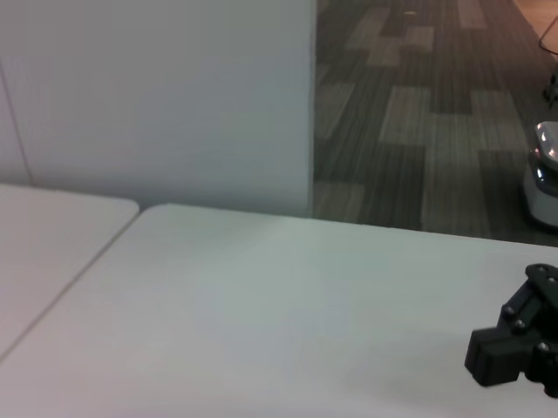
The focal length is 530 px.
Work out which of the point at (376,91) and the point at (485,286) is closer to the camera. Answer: Closer: the point at (485,286)
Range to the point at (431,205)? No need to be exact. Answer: 203 centimetres from the camera.
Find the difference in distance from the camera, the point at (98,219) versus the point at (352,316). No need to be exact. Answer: By about 17 centimetres.
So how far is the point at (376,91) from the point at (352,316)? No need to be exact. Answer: Estimated: 293 centimetres.
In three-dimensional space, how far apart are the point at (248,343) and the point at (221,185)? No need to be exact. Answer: Around 27 centimetres, point to point.
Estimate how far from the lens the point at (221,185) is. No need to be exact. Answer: Close to 67 centimetres.
